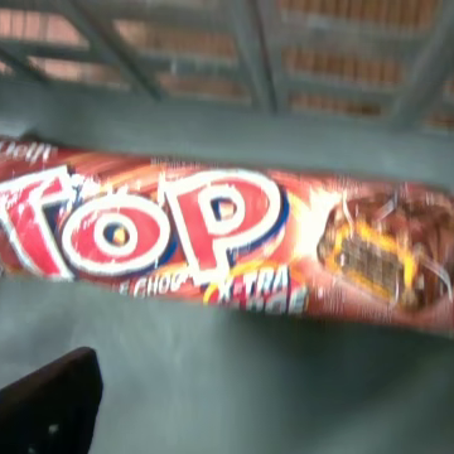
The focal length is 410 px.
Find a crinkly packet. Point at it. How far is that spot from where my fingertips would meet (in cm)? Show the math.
Where the fingertips would meet: pixel (279, 372), depth ≈ 9.5 cm
Crinkly packet: pixel (271, 241), depth ≈ 11.8 cm
Ahead = object depth − fingertip depth = 11.8 − 9.5 = 2.3 cm
Right of the fingertips ≈ -0.3 cm
Down from the fingertips ≈ -3.0 cm
Distance = √(ahead² + right² + down²) = √(2.3² + (-0.3)² + (-3.0)²) = 3.8 cm
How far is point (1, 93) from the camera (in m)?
0.14
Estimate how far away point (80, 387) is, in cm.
8.8
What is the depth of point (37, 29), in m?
0.10
